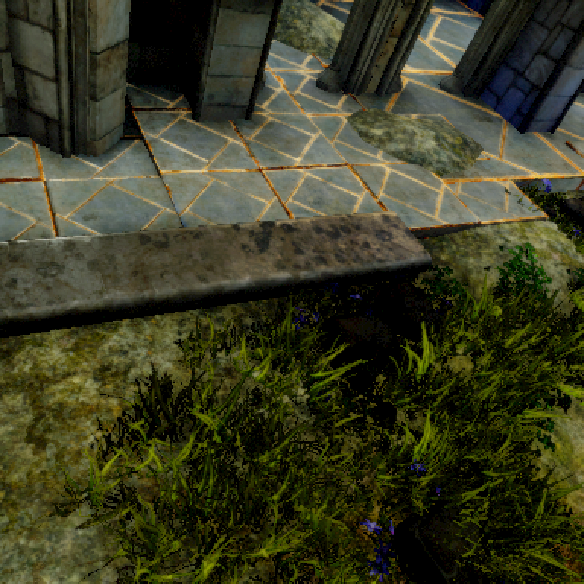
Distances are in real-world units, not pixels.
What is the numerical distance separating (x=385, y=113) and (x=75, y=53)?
417cm

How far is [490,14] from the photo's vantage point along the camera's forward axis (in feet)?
24.1

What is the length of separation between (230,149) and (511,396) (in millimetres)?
3523

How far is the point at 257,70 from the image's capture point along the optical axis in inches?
210

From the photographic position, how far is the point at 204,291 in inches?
143

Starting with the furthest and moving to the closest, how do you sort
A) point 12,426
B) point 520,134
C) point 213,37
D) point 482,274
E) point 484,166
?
point 520,134 → point 484,166 → point 482,274 → point 213,37 → point 12,426

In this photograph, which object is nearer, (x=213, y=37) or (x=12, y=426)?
(x=12, y=426)

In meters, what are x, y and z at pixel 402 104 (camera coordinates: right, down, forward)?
(1.45, -2.56, 7.23)

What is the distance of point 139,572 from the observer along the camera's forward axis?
6.76 feet

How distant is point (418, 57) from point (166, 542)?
8.73 metres

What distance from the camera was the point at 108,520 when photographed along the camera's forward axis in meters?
2.39

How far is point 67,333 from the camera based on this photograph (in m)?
3.30

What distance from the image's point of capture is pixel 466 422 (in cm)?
367

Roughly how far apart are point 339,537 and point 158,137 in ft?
13.3

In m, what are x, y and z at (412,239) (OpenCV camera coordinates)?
(1.11, -0.48, 4.91)

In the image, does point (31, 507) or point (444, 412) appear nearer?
point (31, 507)

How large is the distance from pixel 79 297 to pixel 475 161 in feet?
17.4

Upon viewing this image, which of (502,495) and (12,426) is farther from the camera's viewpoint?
(502,495)

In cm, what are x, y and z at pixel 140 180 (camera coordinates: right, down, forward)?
(-143, -103, 447)

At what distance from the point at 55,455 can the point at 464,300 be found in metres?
3.79

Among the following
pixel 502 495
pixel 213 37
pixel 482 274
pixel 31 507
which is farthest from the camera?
pixel 482 274

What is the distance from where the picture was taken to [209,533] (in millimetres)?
2384

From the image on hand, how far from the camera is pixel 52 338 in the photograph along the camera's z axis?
3.23 m
